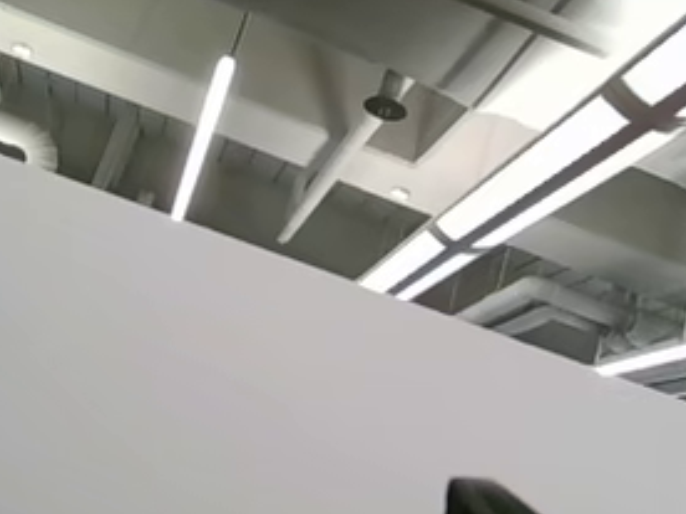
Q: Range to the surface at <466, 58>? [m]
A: 2.549 m
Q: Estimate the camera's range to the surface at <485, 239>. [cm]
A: 324.0 cm
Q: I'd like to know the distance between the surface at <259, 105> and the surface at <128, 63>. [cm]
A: 55.3 cm
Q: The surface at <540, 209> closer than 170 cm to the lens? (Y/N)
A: N
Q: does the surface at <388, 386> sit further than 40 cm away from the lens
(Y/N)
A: Y
